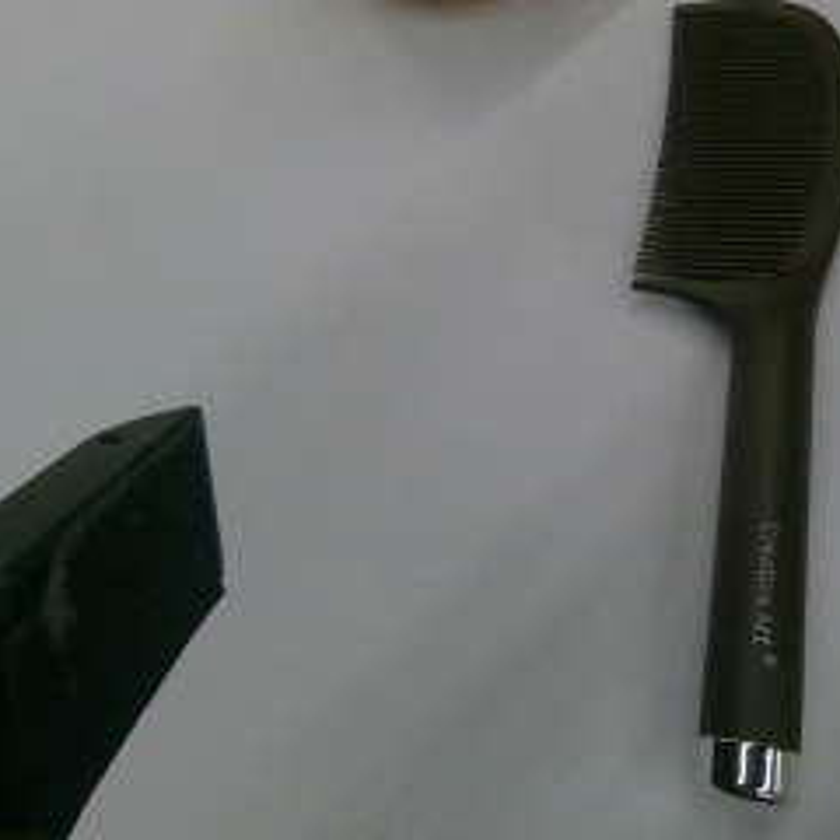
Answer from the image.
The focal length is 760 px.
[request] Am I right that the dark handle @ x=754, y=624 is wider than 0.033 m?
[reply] No.
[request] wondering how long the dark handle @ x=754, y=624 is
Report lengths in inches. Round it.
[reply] 4
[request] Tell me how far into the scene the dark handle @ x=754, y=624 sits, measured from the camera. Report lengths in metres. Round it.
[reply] 0.15
